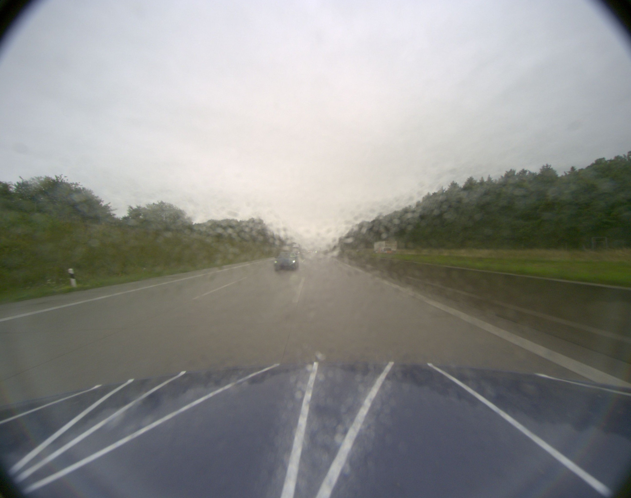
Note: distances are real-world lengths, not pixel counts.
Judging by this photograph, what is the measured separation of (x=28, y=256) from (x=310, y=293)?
18.0 m

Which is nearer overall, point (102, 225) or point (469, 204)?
point (102, 225)

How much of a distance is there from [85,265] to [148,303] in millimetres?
12063

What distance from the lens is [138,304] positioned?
7565 mm

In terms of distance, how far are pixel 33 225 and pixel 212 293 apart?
19.6m

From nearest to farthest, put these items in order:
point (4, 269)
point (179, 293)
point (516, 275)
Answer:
point (516, 275) < point (179, 293) < point (4, 269)

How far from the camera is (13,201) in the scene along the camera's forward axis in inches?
802

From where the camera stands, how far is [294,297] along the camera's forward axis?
774 centimetres

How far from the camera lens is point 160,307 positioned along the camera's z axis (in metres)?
7.04

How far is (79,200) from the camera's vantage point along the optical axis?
81.2ft

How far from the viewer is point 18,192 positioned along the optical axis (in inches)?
919

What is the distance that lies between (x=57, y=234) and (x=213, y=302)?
19902 mm

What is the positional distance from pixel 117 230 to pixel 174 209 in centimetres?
1597

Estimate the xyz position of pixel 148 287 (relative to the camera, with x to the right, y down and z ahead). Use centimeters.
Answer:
(-883, 186, 1161)

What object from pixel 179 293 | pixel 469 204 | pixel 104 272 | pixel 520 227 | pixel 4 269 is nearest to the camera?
pixel 179 293

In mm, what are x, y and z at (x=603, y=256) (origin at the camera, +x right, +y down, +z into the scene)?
(27373, 450, 21164)

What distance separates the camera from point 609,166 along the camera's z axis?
1333 inches

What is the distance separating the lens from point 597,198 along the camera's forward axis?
1008 inches

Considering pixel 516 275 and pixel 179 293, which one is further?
pixel 179 293

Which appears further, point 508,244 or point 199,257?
point 508,244

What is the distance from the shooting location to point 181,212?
4160 centimetres

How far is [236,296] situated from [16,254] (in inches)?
609

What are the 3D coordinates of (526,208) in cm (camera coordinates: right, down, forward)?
(4252, -875, 4496)
